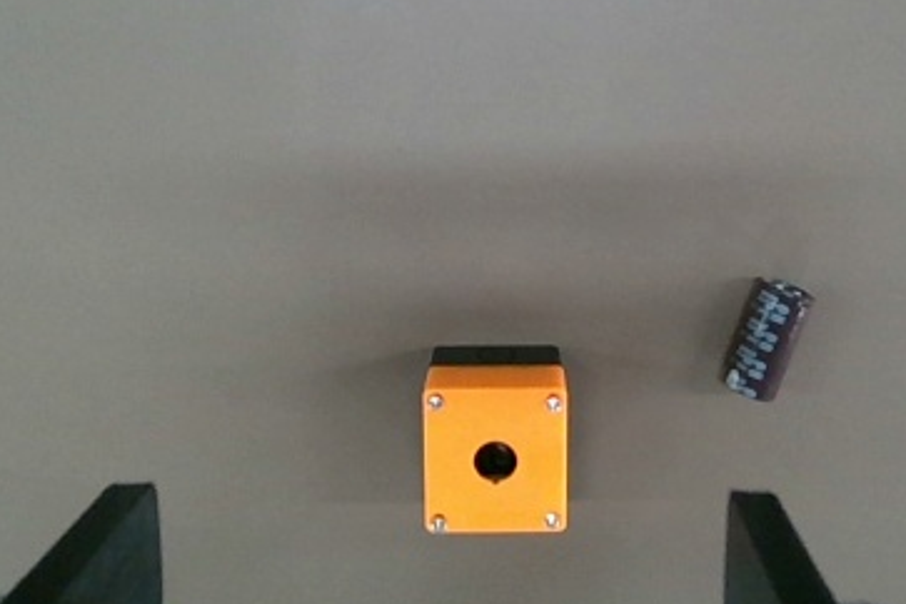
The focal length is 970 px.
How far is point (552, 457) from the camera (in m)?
0.485
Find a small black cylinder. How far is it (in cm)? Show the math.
Pixel: (764, 340)
Endpoints: (742, 396), (787, 282)
Span in pixels = √((787 - 742)² + (396 - 282)²) = 123 px
True span ≈ 6.6 cm
Distance = focal length × true span / span in pixels = 970 × 6.6 / 123 = 52.0 cm
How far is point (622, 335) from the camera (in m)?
0.540
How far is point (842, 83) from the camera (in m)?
0.516
